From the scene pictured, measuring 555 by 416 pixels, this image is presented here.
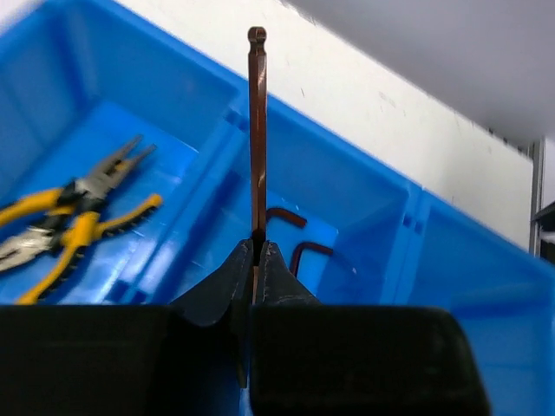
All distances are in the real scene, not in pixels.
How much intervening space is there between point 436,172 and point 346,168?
0.746 ft

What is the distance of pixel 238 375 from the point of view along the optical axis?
7.1cm

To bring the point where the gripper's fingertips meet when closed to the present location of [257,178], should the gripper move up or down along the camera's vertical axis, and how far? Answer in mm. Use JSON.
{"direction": "up", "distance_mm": 29}

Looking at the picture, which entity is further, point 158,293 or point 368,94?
point 368,94

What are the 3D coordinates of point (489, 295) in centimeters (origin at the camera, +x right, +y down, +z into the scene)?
(21.7, 8.4, 33.4)

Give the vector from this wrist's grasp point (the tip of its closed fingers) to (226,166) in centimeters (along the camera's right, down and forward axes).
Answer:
(-2.4, -4.6, 7.6)

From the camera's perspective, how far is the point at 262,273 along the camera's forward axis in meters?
0.103

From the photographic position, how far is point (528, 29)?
0.431 meters

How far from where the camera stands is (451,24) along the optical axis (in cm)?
45.7

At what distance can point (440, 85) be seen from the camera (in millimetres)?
523

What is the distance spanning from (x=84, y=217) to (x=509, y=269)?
1.189ft

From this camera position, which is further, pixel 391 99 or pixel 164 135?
pixel 391 99

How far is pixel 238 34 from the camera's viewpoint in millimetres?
415

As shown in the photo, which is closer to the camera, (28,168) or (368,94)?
(28,168)

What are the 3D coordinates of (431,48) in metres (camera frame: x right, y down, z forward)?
(0.233, -0.237, 0.489)

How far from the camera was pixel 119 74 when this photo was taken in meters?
0.291

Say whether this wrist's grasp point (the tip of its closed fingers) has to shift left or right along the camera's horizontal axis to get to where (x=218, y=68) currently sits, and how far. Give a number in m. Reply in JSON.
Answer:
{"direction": "left", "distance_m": 0.034}

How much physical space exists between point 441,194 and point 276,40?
289mm

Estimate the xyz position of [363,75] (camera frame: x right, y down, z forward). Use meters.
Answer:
(0.126, -0.184, 0.461)

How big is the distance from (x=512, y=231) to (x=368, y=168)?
0.314 metres

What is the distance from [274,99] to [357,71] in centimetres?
25.7

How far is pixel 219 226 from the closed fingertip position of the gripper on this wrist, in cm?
17.9

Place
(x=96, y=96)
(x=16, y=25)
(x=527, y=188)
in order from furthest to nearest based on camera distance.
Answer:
(x=527, y=188) > (x=96, y=96) > (x=16, y=25)

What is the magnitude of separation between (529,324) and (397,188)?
0.165 meters

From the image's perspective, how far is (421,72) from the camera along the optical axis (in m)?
0.518

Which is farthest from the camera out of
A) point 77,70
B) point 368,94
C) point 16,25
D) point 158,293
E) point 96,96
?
point 368,94

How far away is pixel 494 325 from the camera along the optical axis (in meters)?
0.314
